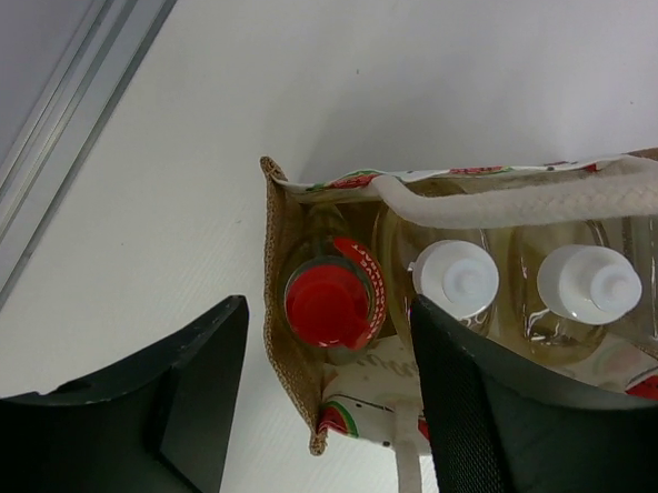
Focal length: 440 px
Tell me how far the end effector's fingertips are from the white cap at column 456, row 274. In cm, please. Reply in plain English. 5.0 centimeters, roughly.
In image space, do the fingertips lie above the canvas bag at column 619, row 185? No.
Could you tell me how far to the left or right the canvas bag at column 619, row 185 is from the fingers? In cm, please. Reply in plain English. Roughly 6.6 centimeters right.
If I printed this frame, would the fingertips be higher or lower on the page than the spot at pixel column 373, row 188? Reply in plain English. In the frame, the fingertips appear lower than the spot at pixel column 373, row 188.
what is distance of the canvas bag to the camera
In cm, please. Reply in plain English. Depth: 9.6 centimeters.
